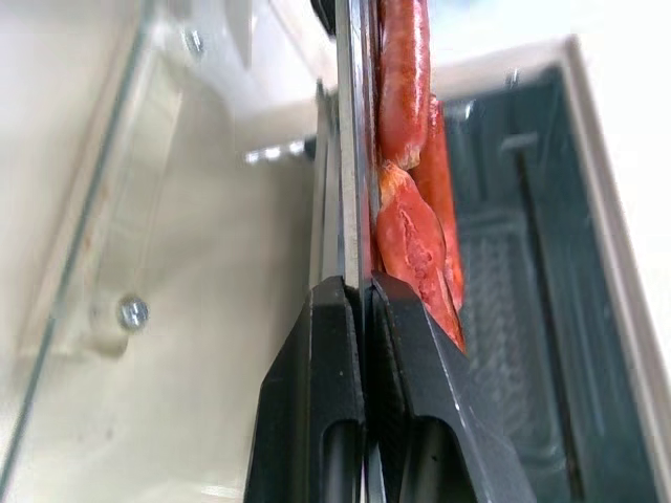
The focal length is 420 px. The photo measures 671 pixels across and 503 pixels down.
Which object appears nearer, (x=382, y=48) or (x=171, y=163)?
(x=382, y=48)

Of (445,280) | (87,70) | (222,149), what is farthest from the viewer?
(222,149)

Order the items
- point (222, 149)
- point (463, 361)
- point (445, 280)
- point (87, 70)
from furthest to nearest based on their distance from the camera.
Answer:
point (222, 149) → point (87, 70) → point (445, 280) → point (463, 361)

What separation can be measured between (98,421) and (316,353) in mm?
118

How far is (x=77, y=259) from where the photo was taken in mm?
145

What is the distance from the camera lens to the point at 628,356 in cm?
18.0

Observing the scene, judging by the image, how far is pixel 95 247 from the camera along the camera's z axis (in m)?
0.152

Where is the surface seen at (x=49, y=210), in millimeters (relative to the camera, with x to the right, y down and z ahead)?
(-97, -14, 141)

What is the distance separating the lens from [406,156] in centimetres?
12.4

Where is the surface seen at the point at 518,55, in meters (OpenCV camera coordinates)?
(0.111, -0.116, 0.243)

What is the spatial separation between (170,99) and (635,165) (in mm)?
226

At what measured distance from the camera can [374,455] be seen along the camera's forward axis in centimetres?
7.1

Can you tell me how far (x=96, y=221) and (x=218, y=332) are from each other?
8.2cm

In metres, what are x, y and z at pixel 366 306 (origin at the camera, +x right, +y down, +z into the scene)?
(0.008, 0.012, 0.087)

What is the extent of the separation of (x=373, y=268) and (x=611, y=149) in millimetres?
164

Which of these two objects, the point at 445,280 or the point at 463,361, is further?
the point at 445,280

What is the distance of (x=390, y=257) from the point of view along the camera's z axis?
0.108 meters

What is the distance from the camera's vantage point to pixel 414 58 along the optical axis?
4.84 inches

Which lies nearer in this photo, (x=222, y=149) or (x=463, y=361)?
(x=463, y=361)

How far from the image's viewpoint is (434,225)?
0.114 metres

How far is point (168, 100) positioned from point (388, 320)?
0.606 feet

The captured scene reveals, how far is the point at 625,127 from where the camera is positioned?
198mm

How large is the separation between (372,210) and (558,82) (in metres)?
0.191
